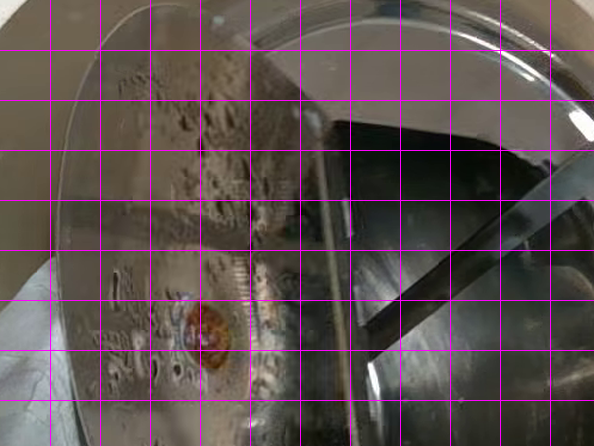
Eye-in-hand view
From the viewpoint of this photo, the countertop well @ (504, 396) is 21.9 centimetres away.
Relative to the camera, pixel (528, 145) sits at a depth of 25.5 centimetres.
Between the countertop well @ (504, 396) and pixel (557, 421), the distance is 2.2 centimetres.
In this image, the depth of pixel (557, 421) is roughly 22.5 centimetres.
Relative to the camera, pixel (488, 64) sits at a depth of 25.9 centimetres.
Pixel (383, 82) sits 23.4 centimetres from the camera.
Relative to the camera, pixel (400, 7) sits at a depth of 24.3 centimetres.
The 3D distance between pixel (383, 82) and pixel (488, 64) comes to 4.7 centimetres.
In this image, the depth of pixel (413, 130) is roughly 23.4 centimetres.
